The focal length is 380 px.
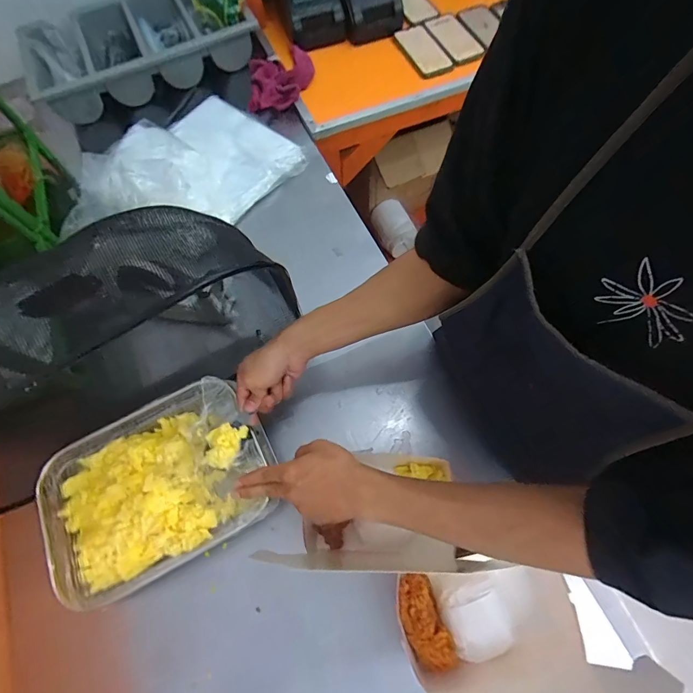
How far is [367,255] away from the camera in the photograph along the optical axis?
89.9 centimetres

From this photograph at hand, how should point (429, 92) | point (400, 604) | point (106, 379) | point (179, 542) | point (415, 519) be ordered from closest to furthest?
1. point (415, 519)
2. point (400, 604)
3. point (179, 542)
4. point (106, 379)
5. point (429, 92)

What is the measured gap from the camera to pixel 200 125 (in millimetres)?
768

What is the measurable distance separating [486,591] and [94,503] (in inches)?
19.67

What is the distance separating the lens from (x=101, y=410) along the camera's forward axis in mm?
640

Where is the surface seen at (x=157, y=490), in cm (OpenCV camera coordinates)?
(-24.5, 18.7, 49.7)

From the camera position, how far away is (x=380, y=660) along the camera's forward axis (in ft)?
1.528

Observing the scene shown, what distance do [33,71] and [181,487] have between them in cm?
103.5

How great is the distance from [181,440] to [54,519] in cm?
18.7

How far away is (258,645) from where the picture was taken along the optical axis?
1.554 ft

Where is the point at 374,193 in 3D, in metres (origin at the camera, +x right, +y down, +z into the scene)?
(0.102, -0.554, 1.389)

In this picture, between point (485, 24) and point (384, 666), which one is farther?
point (485, 24)

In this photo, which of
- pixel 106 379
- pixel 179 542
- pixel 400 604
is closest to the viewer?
pixel 400 604

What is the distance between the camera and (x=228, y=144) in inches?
29.36

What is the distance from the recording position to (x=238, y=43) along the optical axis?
0.847 m

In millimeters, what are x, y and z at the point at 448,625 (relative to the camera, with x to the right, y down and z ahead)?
(117, 319, 437)

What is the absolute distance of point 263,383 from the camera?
0.485 metres

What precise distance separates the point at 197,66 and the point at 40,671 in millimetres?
1106

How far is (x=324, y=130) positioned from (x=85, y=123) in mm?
538

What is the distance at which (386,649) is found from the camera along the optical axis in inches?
18.41

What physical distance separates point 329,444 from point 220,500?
0.730 feet

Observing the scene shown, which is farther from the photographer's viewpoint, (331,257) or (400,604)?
(331,257)

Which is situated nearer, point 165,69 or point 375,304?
point 375,304
